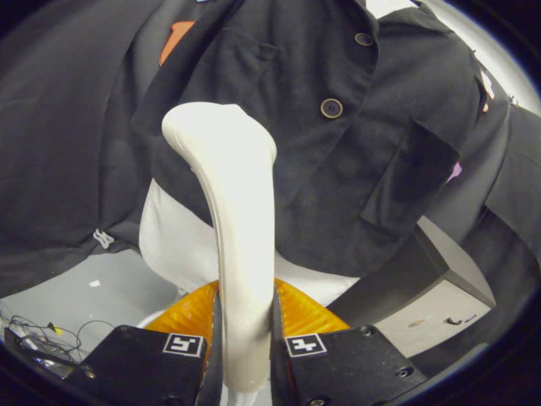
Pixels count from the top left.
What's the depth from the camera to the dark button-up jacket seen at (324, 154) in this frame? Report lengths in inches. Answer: Approximately 8.5 inches.
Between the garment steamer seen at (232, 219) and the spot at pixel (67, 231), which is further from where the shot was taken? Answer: The spot at pixel (67, 231) sits farther back.
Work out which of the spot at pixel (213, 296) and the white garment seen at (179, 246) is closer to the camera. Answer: The spot at pixel (213, 296), I think.
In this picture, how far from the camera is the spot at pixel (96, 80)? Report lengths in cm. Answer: 46.3 centimetres or so.
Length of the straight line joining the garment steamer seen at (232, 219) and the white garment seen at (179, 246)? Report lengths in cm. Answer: ~20.8 centimetres
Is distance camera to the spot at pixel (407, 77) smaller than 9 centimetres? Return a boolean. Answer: False
